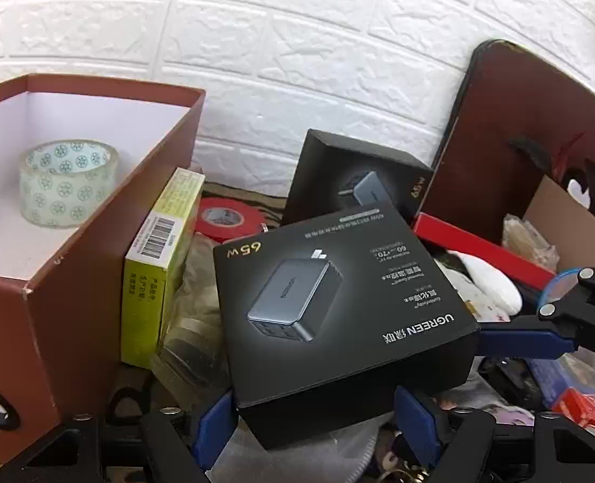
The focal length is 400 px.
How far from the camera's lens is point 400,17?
0.36 metres

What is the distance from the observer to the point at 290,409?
0.14 m

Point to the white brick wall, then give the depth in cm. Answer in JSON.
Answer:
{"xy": [276, 40], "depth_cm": 37.6}

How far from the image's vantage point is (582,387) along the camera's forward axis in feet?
0.57

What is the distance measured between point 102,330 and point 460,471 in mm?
140

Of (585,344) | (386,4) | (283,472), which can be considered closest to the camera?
(585,344)

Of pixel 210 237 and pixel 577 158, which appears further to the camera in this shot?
pixel 577 158

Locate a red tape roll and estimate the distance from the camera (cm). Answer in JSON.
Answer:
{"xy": [225, 217], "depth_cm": 33.5}

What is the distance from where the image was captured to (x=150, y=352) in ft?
0.61

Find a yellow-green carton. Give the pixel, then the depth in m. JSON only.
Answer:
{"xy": [158, 265], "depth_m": 0.165}

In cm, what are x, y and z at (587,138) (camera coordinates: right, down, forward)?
(36.4, -14.7, 40.4)

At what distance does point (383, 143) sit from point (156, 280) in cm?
33.5

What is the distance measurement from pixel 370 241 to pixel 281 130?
272 millimetres

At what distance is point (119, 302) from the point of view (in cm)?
16.9

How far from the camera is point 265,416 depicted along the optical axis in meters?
0.14

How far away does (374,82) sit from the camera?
1.316 feet

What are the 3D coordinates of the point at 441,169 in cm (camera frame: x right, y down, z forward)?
(16.3, -8.6, 43.6)

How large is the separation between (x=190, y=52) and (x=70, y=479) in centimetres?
40.5

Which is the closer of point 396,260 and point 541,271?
point 396,260

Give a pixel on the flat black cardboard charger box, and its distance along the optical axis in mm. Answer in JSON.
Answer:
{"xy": [341, 308], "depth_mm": 158}

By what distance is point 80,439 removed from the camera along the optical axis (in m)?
0.08
